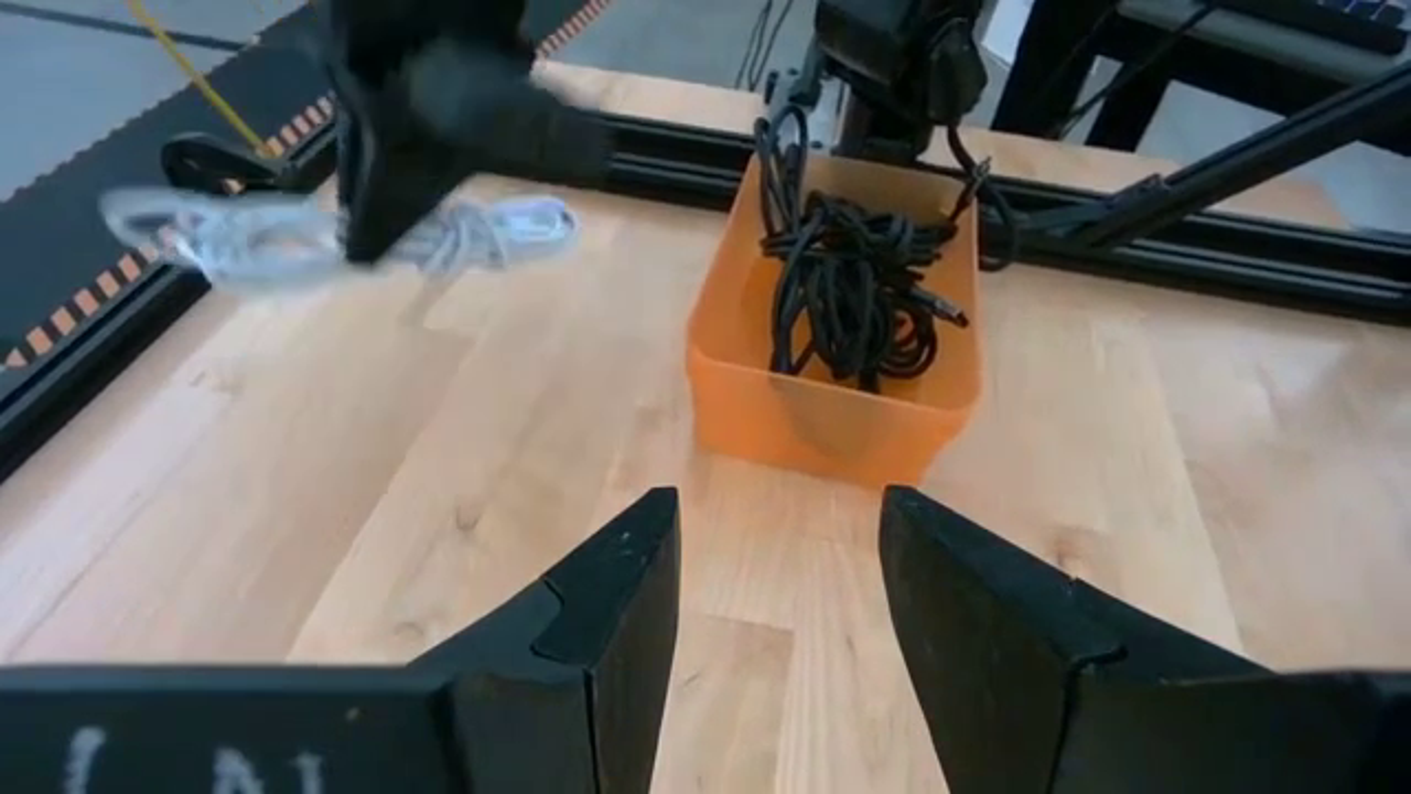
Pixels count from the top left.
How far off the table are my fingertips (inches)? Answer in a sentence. To bring its tips level with the table, the hand must descend 7.1 in.
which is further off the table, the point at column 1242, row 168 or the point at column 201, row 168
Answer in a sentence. Of the point at column 1242, row 168 and the point at column 201, row 168, the point at column 1242, row 168 is higher.
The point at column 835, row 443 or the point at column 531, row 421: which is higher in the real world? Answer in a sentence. The one that's higher is the point at column 835, row 443.
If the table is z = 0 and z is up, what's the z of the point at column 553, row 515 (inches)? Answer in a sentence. The point at column 553, row 515 is 0.0 in above the table.
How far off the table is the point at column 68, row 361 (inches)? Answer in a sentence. Measured up from the table, the point at column 68, row 361 is at 0.7 in.
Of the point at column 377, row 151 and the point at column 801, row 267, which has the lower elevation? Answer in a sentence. Of the point at column 377, row 151 and the point at column 801, row 267, the point at column 801, row 267 is lower.
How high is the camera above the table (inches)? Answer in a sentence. The lens's height over the table is 10.9 in.
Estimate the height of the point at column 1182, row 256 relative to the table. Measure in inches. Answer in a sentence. The point at column 1182, row 256 is 0.7 in above the table.
